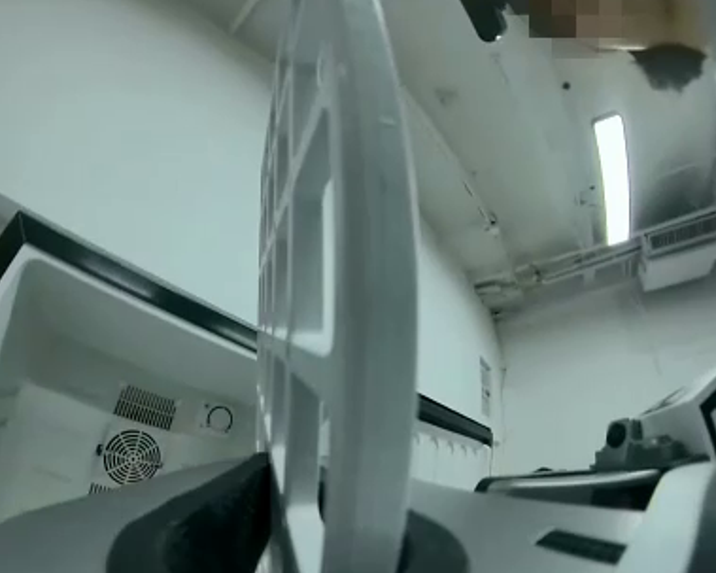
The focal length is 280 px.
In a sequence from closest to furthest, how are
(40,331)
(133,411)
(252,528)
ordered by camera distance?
(252,528), (40,331), (133,411)

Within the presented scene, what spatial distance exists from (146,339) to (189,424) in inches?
7.36

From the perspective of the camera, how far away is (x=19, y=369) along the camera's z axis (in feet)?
0.538

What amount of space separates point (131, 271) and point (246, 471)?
212 millimetres

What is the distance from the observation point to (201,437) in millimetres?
355

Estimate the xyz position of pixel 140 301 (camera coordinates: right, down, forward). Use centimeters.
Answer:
(-18.0, 1.0, 19.2)

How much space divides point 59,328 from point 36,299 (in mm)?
85

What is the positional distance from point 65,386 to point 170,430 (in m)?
0.166

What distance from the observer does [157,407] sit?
12.58 inches

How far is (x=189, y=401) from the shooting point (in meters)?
0.360

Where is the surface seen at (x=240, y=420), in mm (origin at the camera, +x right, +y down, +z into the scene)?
(-187, 227, 415)

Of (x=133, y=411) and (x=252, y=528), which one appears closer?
(x=252, y=528)

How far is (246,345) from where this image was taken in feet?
0.863

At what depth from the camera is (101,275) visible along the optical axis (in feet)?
0.560

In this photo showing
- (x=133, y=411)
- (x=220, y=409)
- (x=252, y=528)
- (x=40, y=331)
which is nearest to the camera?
(x=252, y=528)

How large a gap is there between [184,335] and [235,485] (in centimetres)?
21.6

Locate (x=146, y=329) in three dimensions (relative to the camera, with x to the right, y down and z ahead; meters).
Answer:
(-0.206, 0.042, 0.227)

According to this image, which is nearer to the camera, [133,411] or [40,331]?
[40,331]

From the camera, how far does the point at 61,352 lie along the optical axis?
0.235 meters

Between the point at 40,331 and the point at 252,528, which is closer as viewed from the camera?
the point at 252,528

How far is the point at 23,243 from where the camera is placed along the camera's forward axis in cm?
12.2

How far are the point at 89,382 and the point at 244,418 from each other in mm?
255

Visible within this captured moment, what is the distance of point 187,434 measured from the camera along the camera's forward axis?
0.341 m
